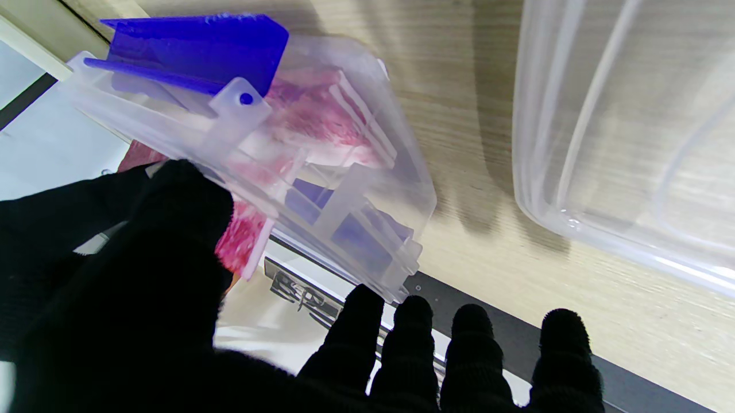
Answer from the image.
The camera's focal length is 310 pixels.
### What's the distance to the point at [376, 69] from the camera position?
About 108 millimeters

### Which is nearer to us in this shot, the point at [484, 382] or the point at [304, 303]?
The point at [484, 382]

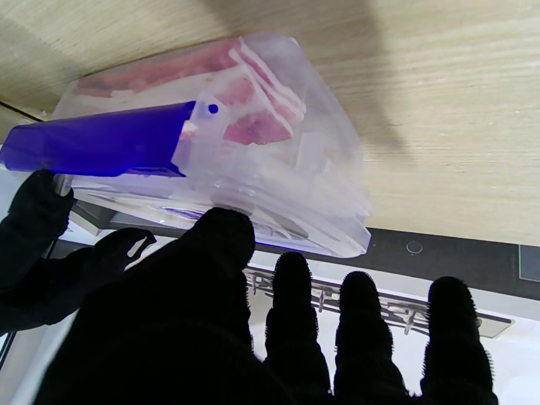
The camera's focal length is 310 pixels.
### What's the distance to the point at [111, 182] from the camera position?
About 133 millimeters

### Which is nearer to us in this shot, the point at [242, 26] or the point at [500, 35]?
The point at [500, 35]

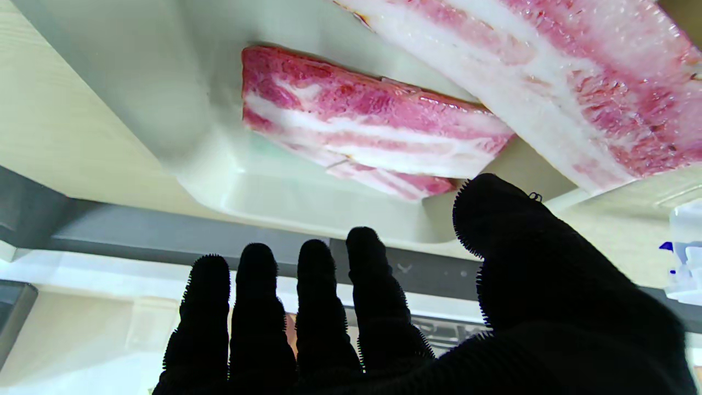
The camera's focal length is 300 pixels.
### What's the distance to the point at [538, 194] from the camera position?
About 159 millimeters

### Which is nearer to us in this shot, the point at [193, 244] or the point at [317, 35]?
The point at [317, 35]

